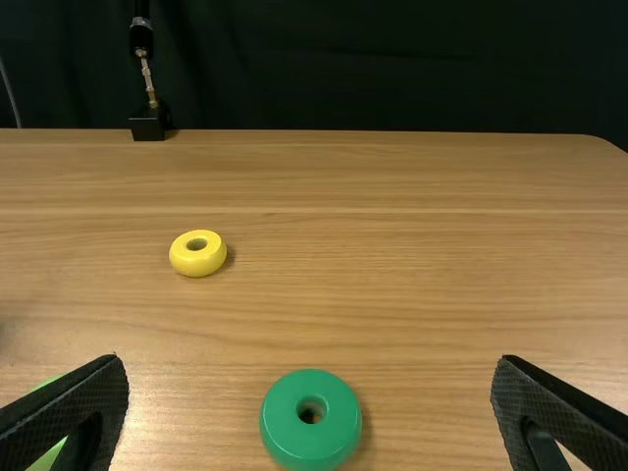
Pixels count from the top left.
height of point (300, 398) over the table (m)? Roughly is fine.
0.02
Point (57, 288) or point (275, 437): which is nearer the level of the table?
point (57, 288)
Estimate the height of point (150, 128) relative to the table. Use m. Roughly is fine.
0.02
